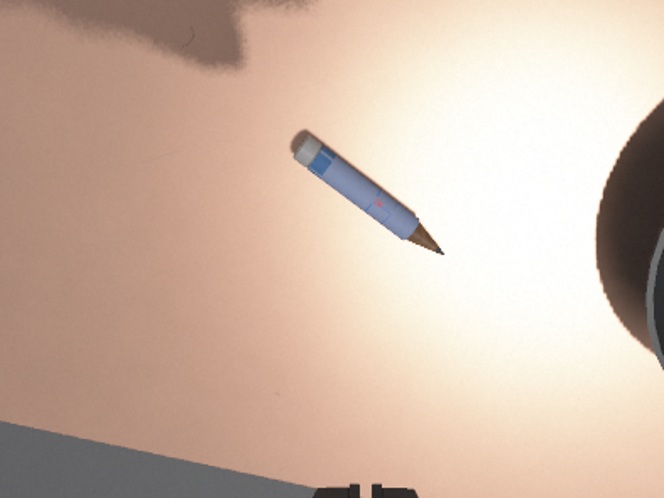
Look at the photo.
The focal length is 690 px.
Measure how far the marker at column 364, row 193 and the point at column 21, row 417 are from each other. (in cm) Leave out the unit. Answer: 24
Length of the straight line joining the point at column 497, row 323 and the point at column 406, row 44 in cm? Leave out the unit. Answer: 15
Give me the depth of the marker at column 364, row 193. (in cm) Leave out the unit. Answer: 33
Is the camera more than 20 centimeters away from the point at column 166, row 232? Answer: yep
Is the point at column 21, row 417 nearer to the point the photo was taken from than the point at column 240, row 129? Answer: nope
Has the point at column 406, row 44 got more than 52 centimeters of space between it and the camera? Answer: nope
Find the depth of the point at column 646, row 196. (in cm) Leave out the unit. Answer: 33
